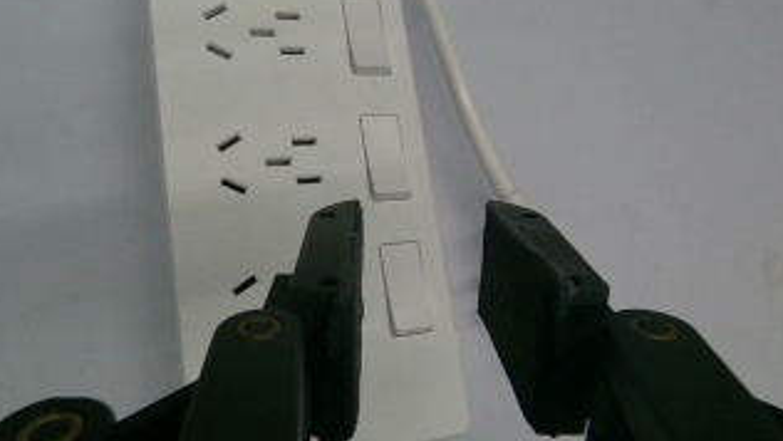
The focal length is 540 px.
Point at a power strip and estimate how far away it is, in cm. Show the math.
Location: (293, 130)
Edge pixels: (168, 215), (428, 176)
Span in the image = sqrt((428 - 168)^2 + (215 - 176)^2) = 263 px
Physical span ≈ 8.3 cm
Distance = focal length * physical span / span in the image = 540 * 8.3 / 263 = 17.0 cm
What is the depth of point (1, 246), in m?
0.161
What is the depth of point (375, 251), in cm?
17.2
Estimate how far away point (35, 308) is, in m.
0.161
